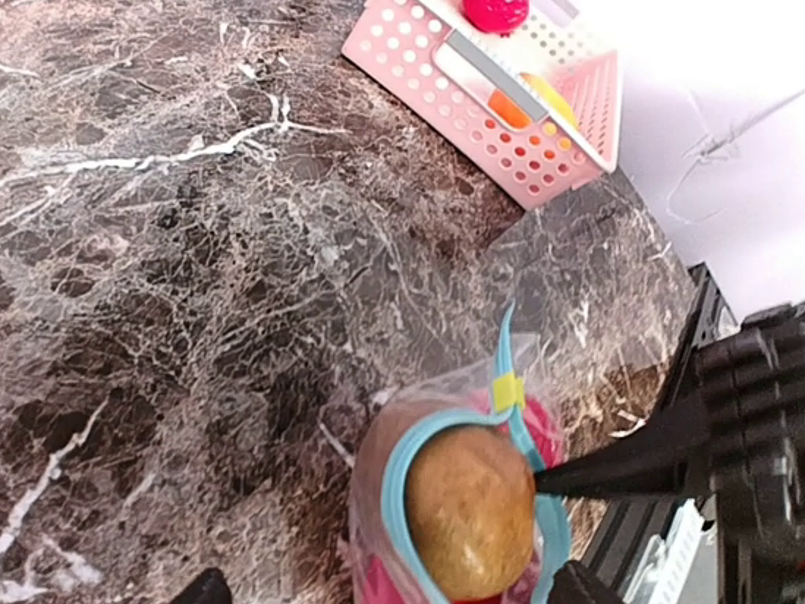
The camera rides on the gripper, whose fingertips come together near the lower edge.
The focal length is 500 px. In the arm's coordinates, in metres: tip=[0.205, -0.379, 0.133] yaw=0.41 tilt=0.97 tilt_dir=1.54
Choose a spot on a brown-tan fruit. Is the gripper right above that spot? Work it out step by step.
Brown-tan fruit: at (471, 483)
Going straight down, the gripper lands at: (235, 562)
Offset right in the image: about 0.037 m
Offset up in the image: about 0.027 m
Image right, in the arm's axes = (cos(yaw), sin(yaw)) = (cos(0.41), sin(0.41)) = (0.917, 0.399)
Image up, in the arm's axes = (-sin(yaw), cos(yaw)) = (-0.399, 0.917)
Move = offset right * image right + offset up * image up = 0.037 * (0.917, 0.399) + 0.027 * (-0.399, 0.917) = (0.023, 0.040) m
Goal = tip + move = (0.205, -0.379) + (0.023, 0.040) = (0.228, -0.339) m
Distance to move = sqrt(0.023^2 + 0.040^2) = 0.046 m
Lined up (within 0.02 m)? 0.046 >= 0.02, so no
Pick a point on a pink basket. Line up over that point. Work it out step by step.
Pink basket: at (412, 38)
Going straight down, the gripper lands at: (235, 562)
Offset right in the image: about 0.062 m
Offset up in the image: about 0.309 m
Image right, in the arm's axes = (cos(yaw), sin(yaw)) = (cos(0.41), sin(0.41)) = (0.917, 0.399)
Image up, in the arm's axes = (-sin(yaw), cos(yaw)) = (-0.399, 0.917)
Move = offset right * image right + offset up * image up = 0.062 * (0.917, 0.399) + 0.309 * (-0.399, 0.917) = (-0.066, 0.308) m
Goal = tip + move = (0.205, -0.379) + (-0.066, 0.308) = (0.139, -0.071) m
Distance to move = sqrt((-0.066)^2 + 0.308^2) = 0.315 m
Lined up already (within 0.02 m)? 0.315 >= 0.02, so no
